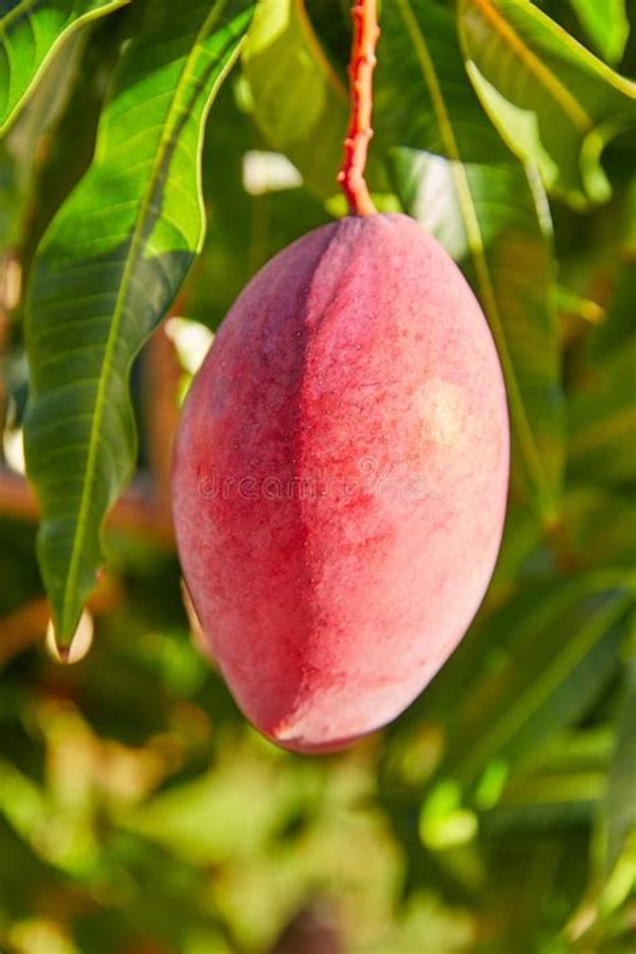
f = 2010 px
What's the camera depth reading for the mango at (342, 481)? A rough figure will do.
Roughly 471 mm from the viewpoint.
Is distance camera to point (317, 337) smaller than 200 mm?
No
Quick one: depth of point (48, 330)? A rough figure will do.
529 mm, roughly.
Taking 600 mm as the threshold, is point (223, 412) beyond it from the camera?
No
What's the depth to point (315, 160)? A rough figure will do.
Depth: 586 mm.
